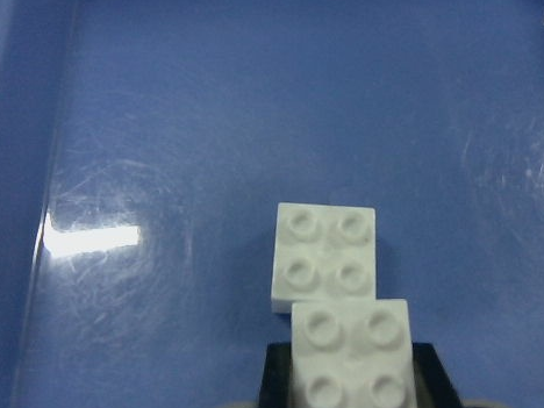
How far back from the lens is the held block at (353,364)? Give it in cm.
Roughly 13.9 centimeters.
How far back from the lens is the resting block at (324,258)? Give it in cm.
Roughly 16.7 centimeters.
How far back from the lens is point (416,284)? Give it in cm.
Roughly 18.3 centimeters.
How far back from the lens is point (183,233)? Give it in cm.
Roughly 19.2 centimeters.
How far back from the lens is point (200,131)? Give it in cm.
Roughly 20.8 centimeters.
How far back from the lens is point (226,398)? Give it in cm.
Roughly 17.1 centimeters.
